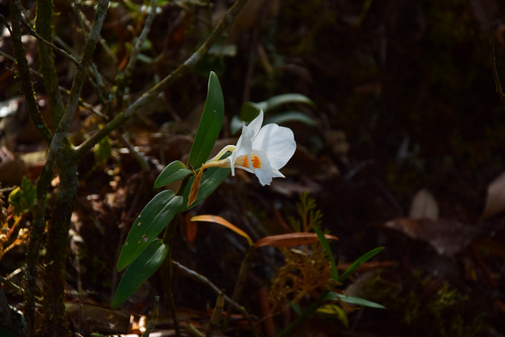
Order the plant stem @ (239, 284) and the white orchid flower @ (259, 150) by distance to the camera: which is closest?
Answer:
the white orchid flower
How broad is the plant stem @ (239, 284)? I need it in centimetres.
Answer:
0.8 cm
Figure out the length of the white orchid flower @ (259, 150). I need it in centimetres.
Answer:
6.1 cm
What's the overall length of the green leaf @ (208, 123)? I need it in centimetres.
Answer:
6.7 cm
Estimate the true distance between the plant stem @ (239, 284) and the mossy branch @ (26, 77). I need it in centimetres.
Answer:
23.6 cm
